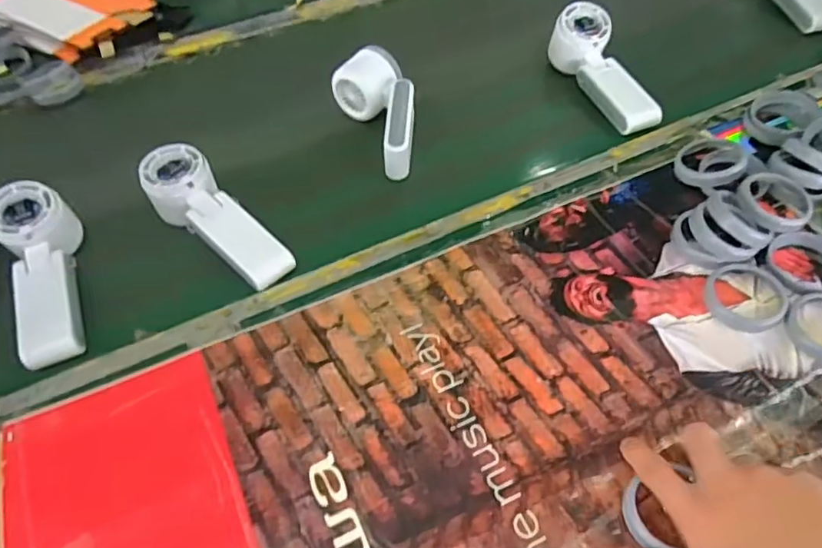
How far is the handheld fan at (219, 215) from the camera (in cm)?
49.6
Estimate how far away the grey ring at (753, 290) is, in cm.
44.4
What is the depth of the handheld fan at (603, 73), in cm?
59.4
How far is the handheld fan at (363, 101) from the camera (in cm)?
57.7
